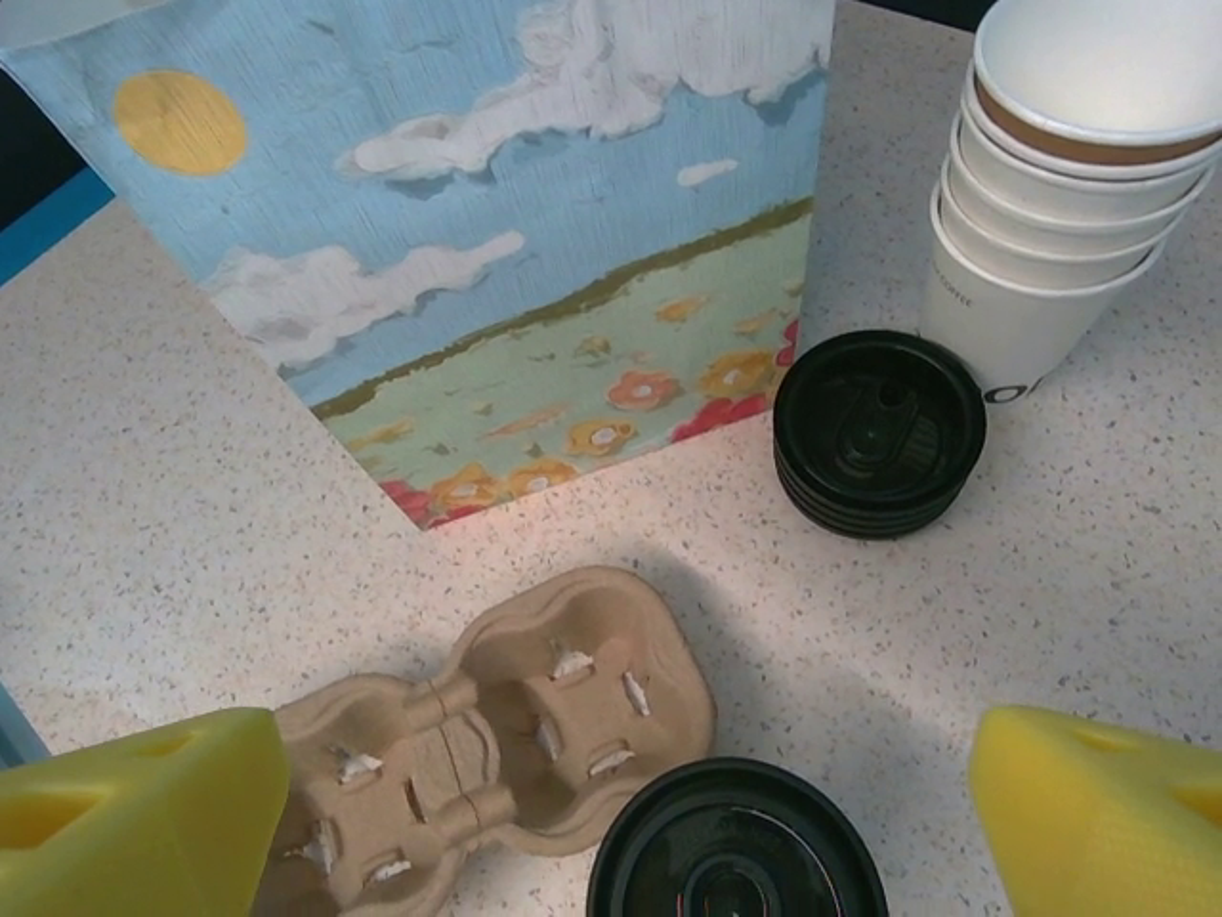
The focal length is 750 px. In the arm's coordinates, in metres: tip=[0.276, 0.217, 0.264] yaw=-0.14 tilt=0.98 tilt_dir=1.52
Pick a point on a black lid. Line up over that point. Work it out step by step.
Black lid: at (728, 835)
Going straight down, the gripper lands at: (693, 828)
Gap right in the image: about 0.010 m
Gap up in the image: about -0.003 m
Image right, in the arm's axes = (cos(yaw), sin(yaw)) = (cos(-0.14), sin(-0.14)) = (0.990, -0.140)
Image up, in the arm's axes = (-sin(yaw), cos(yaw)) = (0.140, 0.990)
Move = gap right * image right + gap up * image up = 0.010 * (0.990, -0.140) + (-0.003) * (0.140, 0.990) = (0.009, -0.004) m
Goal = tip + move = (0.276, 0.217) + (0.009, -0.004) = (0.285, 0.213) m
Distance to move = sqrt(0.009^2 + (-0.004)^2) = 0.010 m
Lined up already (within 0.02 m)? 0.010 < 0.02, so yes
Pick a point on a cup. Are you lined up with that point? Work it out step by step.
Cup: at (1007, 329)
Going straight down, the gripper lands at: (693, 828)
Gap right in the image: about 0.141 m
Gap up in the image: about 0.187 m
Image right, in the arm's axes = (cos(yaw), sin(yaw)) = (cos(-0.14), sin(-0.14)) = (0.990, -0.140)
Image up, in the arm's axes = (-sin(yaw), cos(yaw)) = (0.140, 0.990)
Move = gap right * image right + gap up * image up = 0.141 * (0.990, -0.140) + 0.187 * (0.140, 0.990) = (0.166, 0.165) m
Goal = tip + move = (0.276, 0.217) + (0.166, 0.165) = (0.442, 0.382) m
Distance to move = sqrt(0.166^2 + 0.165^2) = 0.234 m
Lined up (within 0.02 m)? 0.234 >= 0.02, so no
